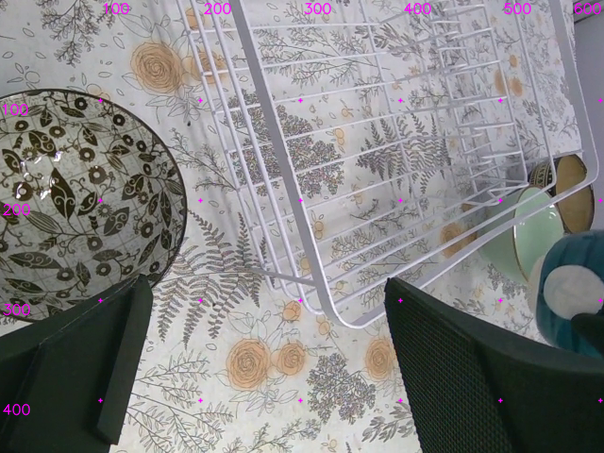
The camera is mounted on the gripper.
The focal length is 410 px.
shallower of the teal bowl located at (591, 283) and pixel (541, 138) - The teal bowl located at (591, 283).
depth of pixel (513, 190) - 0.58 m.
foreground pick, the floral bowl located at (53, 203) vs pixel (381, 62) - The floral bowl located at (53, 203).
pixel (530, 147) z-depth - 0.63 m.
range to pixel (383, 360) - 0.40 m.
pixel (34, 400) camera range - 0.07 m.
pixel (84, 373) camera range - 0.09 m.
